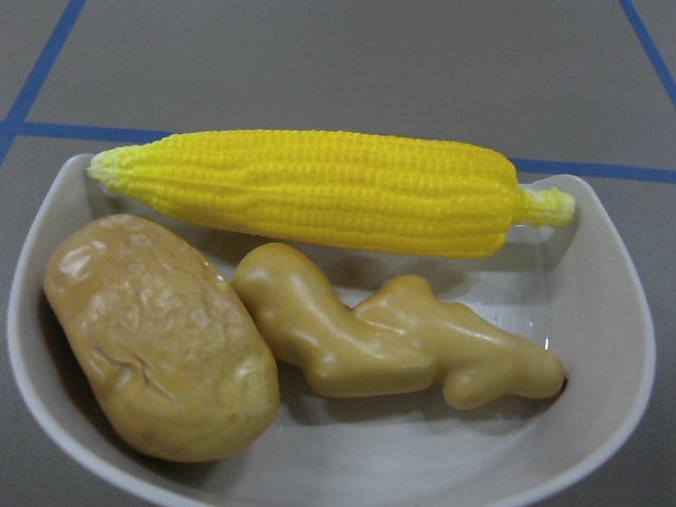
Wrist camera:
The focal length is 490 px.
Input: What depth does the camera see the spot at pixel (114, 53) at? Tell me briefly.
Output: Depth: 29.6 cm.
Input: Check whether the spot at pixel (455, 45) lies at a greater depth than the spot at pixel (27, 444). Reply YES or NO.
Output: YES.
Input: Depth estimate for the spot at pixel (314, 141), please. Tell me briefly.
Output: It's 19.1 cm away.
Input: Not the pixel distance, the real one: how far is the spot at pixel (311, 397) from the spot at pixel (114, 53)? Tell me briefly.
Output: I get 24.0 cm.
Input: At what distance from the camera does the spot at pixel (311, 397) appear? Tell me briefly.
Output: 19.5 cm.
